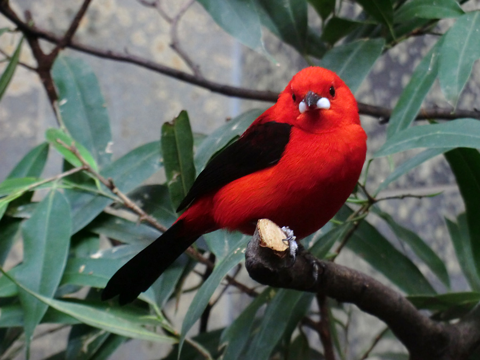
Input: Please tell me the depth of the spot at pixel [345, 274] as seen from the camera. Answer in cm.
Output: About 36.6 cm.
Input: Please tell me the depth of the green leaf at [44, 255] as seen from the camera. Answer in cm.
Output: About 40.4 cm.
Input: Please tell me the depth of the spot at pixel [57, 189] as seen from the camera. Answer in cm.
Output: About 43.1 cm.
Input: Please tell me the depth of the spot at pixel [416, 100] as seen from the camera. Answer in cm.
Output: About 40.4 cm.
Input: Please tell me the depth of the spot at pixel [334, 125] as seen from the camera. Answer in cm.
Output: About 37.4 cm.
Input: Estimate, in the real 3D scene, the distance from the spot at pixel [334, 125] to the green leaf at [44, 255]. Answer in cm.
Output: About 17.3 cm.
